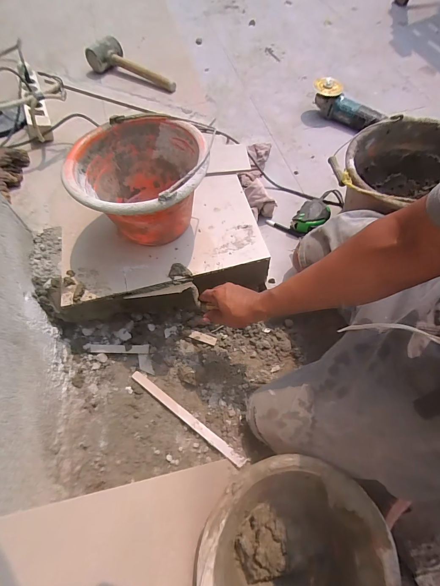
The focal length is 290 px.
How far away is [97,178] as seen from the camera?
22.78 inches

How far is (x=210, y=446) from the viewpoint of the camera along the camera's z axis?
0.592 meters

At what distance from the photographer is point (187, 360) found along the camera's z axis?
0.673 meters

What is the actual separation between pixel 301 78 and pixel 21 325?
1.204m

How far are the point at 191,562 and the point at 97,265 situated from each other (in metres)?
0.517

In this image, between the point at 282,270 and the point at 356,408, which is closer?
the point at 356,408

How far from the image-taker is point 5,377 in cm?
45.1

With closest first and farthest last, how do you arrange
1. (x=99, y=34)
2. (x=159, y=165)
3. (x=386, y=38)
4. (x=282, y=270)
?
1. (x=159, y=165)
2. (x=282, y=270)
3. (x=99, y=34)
4. (x=386, y=38)

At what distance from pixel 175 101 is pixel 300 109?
1.428 feet

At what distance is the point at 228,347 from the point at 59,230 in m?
0.460

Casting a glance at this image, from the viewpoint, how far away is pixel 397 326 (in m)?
0.411

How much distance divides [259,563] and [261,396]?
24.5 centimetres

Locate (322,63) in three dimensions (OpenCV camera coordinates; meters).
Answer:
(0.388, -0.869, 1.110)

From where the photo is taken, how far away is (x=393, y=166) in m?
0.708

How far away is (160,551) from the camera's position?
37.4cm

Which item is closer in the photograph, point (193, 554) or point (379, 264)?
point (379, 264)

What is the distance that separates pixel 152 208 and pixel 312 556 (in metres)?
0.608

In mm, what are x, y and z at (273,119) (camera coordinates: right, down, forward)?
(177, -573, 972)

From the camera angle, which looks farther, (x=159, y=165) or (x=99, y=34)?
(x=99, y=34)

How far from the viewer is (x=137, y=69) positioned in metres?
0.865

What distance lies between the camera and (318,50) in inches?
45.54

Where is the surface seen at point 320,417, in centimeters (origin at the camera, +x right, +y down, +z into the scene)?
(15.0, 18.8, 44.1)

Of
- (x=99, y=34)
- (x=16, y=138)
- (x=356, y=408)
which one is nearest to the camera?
(x=356, y=408)
